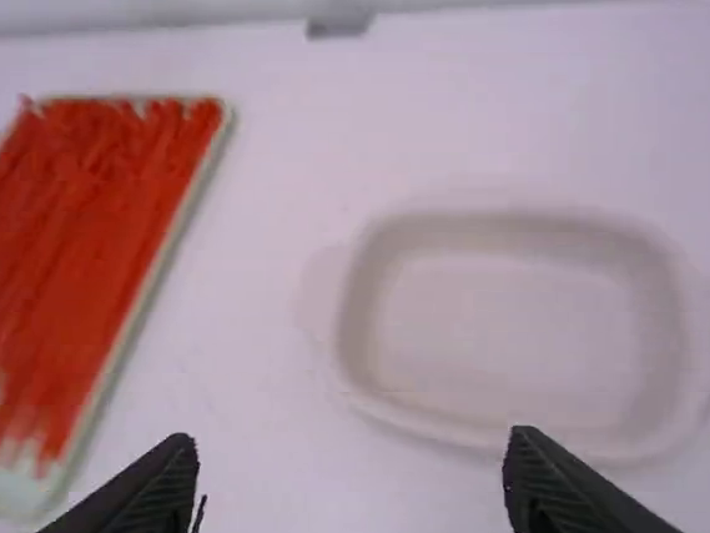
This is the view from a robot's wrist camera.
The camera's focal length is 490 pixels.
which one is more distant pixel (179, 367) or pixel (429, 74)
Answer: Pixel (429, 74).
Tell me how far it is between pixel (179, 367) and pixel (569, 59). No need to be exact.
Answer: Around 39 centimeters.
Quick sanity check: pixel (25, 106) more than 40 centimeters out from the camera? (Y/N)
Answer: Y.
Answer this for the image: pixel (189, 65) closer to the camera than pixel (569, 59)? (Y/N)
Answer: N.
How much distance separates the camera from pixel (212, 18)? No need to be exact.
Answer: Around 56 centimeters.
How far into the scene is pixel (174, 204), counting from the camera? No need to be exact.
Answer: Around 41 centimeters.
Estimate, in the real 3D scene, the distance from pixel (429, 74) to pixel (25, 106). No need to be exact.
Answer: Around 44 centimeters.
